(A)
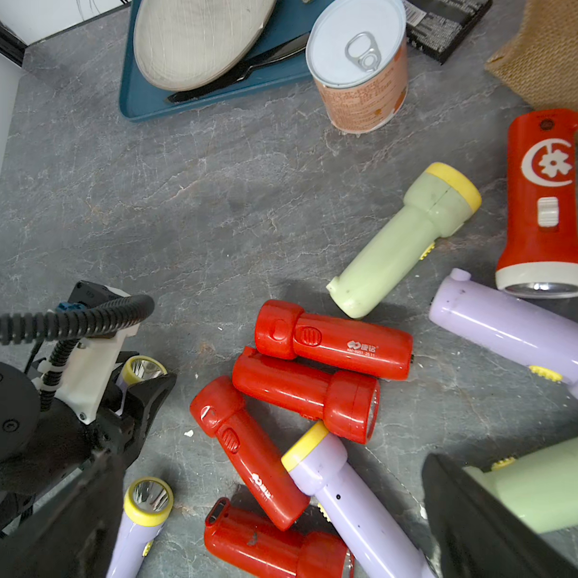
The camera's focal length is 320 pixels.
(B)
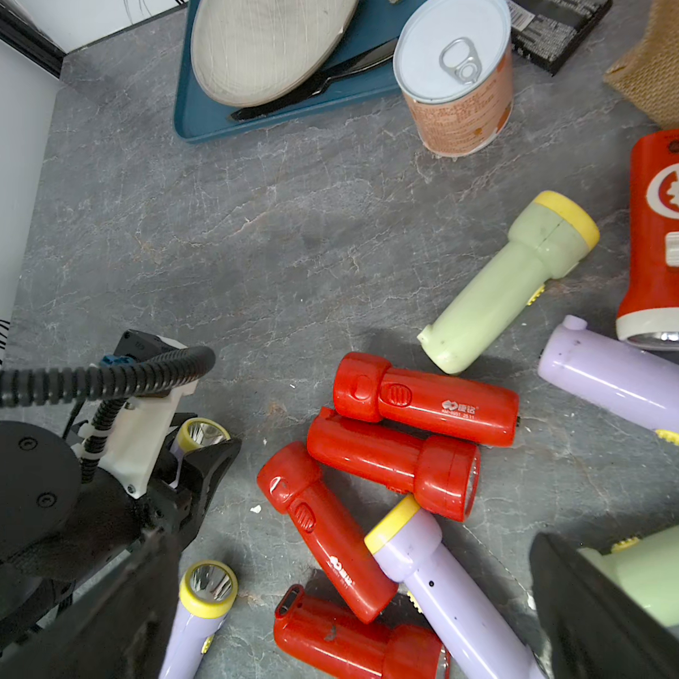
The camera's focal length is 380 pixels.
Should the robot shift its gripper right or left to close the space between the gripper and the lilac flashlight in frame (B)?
Right
